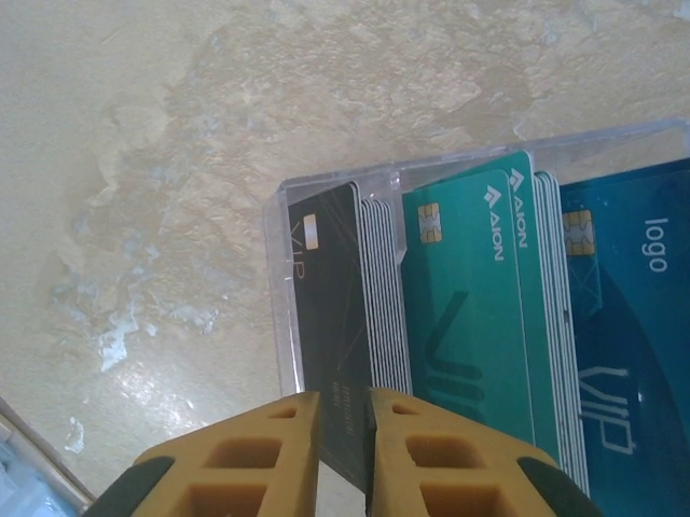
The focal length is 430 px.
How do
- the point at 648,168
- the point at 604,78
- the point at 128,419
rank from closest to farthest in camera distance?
the point at 648,168
the point at 604,78
the point at 128,419

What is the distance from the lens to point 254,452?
73 mm

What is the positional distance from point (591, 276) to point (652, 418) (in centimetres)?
3.4

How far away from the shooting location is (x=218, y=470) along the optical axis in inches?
2.40

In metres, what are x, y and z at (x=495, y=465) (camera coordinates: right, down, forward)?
(0.022, 0.031, 0.062)

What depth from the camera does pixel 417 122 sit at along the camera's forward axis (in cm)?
16.3

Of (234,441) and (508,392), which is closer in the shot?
(234,441)

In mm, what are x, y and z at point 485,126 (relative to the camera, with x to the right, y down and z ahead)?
(54, -49, 161)

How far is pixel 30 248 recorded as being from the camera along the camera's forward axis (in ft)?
0.593

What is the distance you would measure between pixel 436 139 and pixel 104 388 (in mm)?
170

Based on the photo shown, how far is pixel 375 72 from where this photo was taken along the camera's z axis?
0.542 feet

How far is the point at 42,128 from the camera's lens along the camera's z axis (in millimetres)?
180

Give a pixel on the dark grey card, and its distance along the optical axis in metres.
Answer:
[329, 303], 0.121 metres

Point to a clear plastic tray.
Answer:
[283, 303]

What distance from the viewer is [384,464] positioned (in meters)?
0.063

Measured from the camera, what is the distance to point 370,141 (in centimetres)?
16.5

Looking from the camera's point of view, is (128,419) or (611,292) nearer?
(611,292)

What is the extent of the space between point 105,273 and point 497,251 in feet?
0.512

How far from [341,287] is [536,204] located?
0.053m
